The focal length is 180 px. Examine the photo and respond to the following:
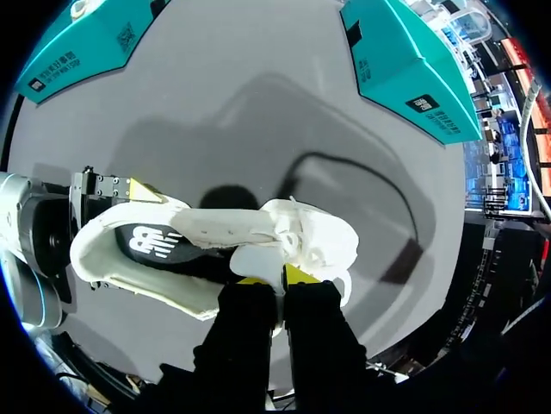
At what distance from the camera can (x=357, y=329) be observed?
0.908ft

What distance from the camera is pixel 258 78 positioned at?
212 mm

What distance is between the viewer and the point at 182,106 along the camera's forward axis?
0.187m

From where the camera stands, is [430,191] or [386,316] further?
[430,191]

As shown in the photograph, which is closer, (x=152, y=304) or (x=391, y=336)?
(x=152, y=304)

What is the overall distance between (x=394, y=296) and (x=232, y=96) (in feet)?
1.577

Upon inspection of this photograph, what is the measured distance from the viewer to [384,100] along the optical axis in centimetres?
25.1

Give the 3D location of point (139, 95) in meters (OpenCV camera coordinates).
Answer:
(-0.193, -0.142, 0.166)

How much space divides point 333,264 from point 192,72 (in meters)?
0.297

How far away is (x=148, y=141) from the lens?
0.177 meters

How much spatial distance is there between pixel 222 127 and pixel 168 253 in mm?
156

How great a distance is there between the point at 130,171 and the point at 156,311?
0.197m

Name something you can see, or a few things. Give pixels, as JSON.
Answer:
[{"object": "soft white tongue", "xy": [256, 260]}]

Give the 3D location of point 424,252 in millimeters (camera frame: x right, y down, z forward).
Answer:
(352, 131, 327)

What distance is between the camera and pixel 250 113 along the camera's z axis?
212 mm

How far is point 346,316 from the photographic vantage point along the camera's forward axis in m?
0.265

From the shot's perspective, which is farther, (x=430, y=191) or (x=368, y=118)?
(x=430, y=191)

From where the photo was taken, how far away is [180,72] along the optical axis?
0.181 m
